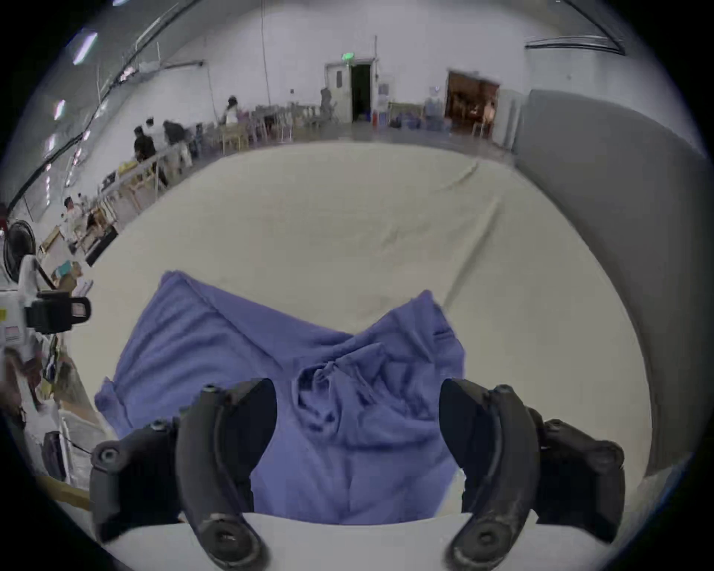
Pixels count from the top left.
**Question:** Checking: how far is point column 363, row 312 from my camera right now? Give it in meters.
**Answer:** The estimated depth of point column 363, row 312 from the camera is 0.3 m.

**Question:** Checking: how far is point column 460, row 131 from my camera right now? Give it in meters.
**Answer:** The estimated depth of point column 460, row 131 from the camera is 5.1 m.

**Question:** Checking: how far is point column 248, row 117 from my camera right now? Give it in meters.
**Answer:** The estimated depth of point column 248, row 117 from the camera is 3.7 m.

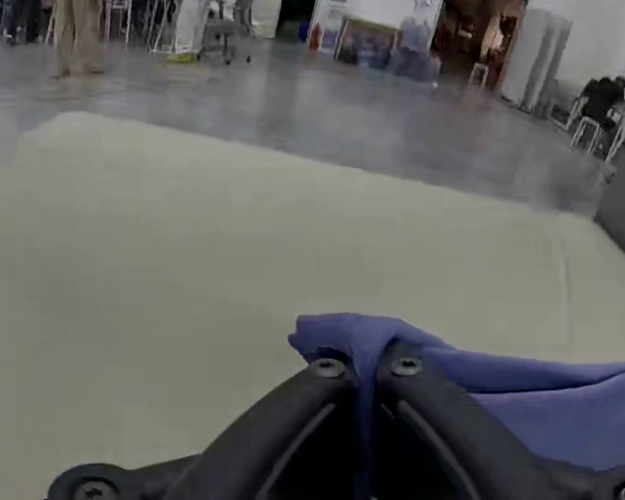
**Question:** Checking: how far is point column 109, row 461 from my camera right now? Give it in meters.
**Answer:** The estimated depth of point column 109, row 461 from the camera is 0.4 m.

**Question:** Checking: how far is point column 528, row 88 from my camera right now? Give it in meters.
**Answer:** The estimated depth of point column 528, row 88 from the camera is 5.1 m.

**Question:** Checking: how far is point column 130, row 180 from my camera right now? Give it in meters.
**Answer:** The estimated depth of point column 130, row 180 from the camera is 0.9 m.

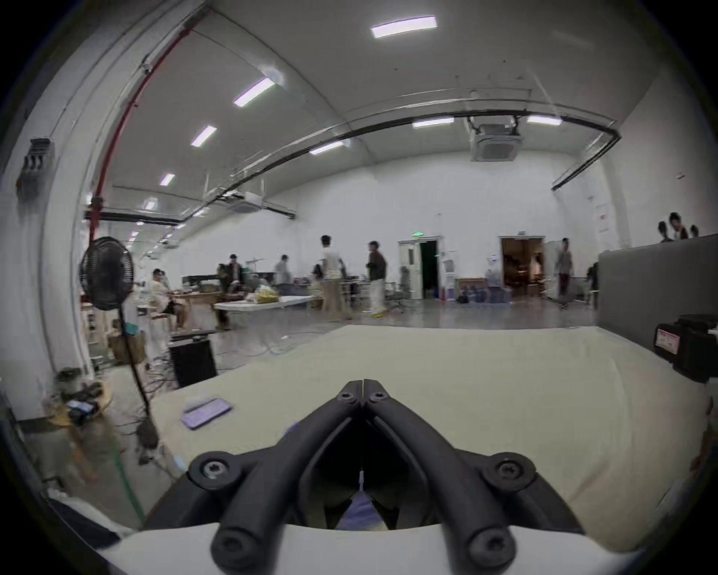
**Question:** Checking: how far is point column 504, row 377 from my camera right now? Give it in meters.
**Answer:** The estimated depth of point column 504, row 377 from the camera is 0.6 m.

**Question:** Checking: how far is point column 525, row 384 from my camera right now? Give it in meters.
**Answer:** The estimated depth of point column 525, row 384 from the camera is 0.5 m.

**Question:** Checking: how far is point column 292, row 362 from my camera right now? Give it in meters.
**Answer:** The estimated depth of point column 292, row 362 from the camera is 0.9 m.

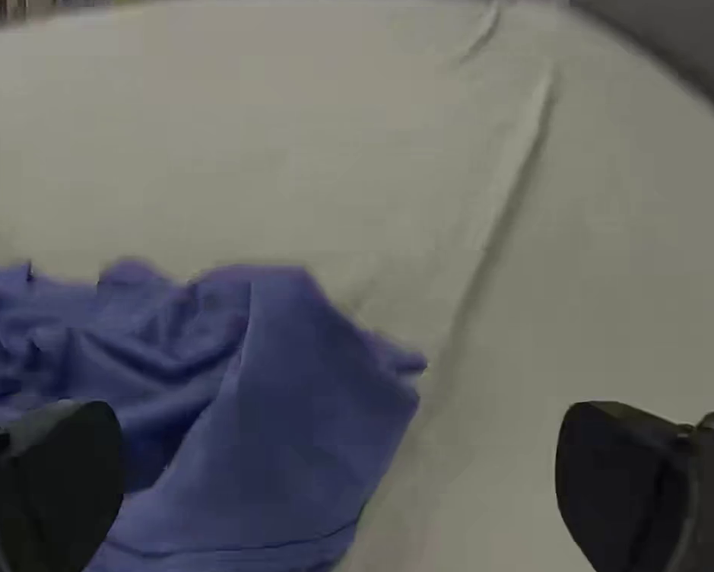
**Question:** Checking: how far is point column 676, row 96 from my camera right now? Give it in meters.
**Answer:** The estimated depth of point column 676, row 96 from the camera is 0.6 m.

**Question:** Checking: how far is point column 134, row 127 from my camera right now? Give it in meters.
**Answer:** The estimated depth of point column 134, row 127 from the camera is 0.5 m.

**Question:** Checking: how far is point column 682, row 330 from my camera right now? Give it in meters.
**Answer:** The estimated depth of point column 682, row 330 from the camera is 0.3 m.

